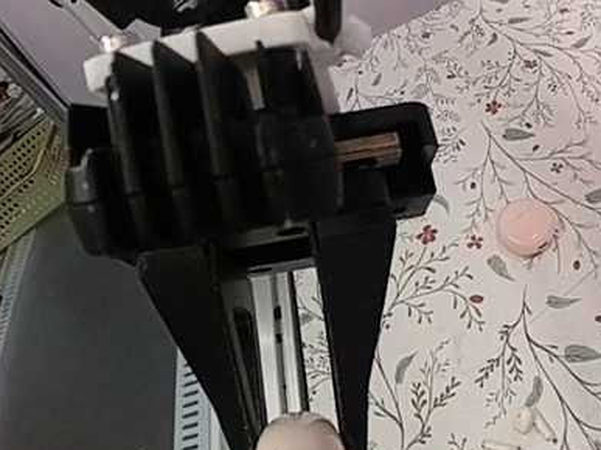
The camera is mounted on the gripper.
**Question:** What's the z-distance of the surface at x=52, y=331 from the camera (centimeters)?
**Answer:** 63.9 centimeters

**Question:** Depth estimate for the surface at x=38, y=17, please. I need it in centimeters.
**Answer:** 65.3 centimeters

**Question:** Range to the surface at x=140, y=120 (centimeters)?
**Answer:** 5.9 centimeters

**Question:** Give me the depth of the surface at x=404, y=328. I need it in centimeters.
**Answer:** 41.7 centimeters

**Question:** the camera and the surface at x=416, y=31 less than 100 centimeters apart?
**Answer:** Yep

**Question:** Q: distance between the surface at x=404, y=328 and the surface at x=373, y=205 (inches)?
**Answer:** 12.0 inches

